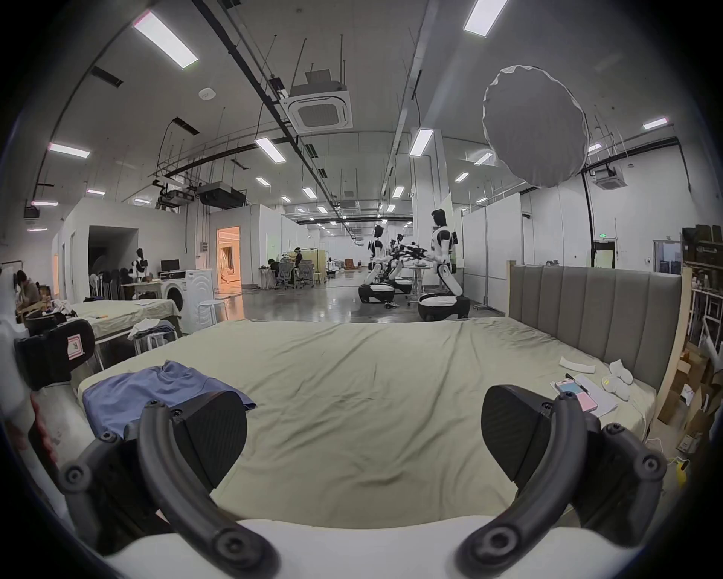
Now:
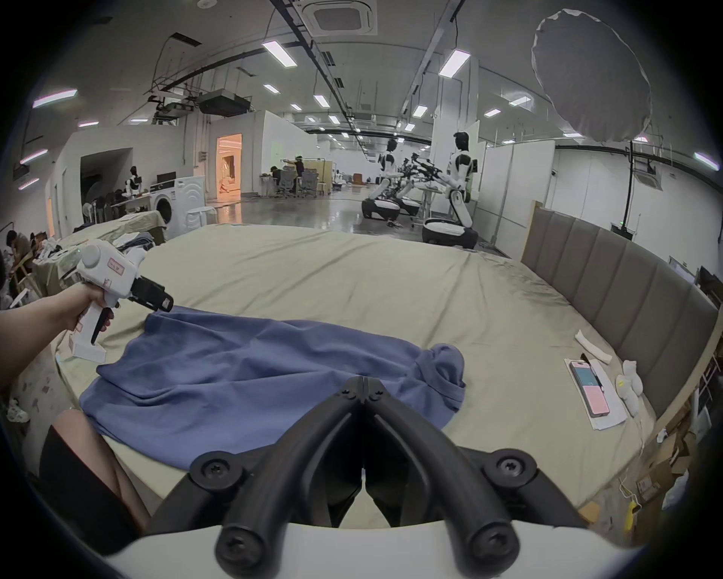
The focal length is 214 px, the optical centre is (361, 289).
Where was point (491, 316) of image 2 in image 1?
[483, 369]
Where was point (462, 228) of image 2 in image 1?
[454, 298]
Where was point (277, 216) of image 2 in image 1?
[278, 308]
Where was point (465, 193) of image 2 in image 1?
[451, 265]
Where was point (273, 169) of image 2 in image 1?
[271, 261]
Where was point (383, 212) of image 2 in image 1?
[379, 295]
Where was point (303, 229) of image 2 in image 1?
[317, 324]
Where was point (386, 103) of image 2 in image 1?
[366, 188]
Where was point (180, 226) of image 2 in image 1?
[192, 316]
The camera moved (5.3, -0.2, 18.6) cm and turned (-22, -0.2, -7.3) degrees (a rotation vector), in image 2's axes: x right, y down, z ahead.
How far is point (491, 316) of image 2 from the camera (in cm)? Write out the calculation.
Match in image 1: (483, 369)
Lens distortion: too large to triangulate
Depth ≈ 50.3 cm
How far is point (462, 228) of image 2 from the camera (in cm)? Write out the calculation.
Match in image 1: (454, 298)
Lens distortion: too large to triangulate
Depth ≈ 241.8 cm
